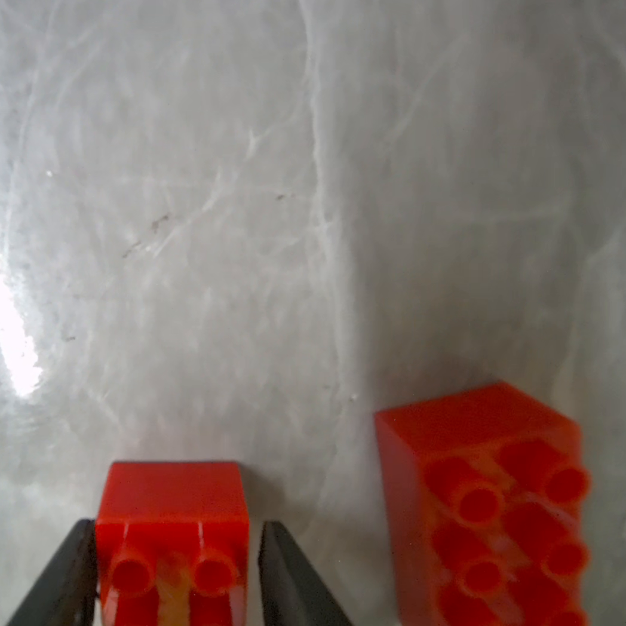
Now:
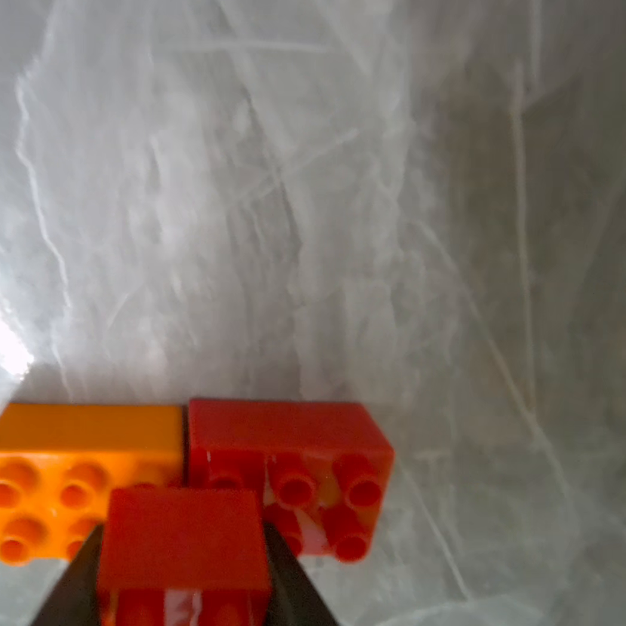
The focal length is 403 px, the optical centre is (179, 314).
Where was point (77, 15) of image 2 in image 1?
out of view
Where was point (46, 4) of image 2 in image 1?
out of view
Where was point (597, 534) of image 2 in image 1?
out of view
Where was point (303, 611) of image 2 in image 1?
on the gripper
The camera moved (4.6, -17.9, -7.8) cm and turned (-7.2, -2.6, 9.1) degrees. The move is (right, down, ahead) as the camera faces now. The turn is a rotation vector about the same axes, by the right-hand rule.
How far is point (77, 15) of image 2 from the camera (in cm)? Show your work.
Match in image 1: out of view, so can't triangulate
Depth by eye ≈ 7.9 cm
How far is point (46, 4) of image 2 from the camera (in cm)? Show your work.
Match in image 1: out of view, so can't triangulate
Depth by eye ≈ 7.9 cm
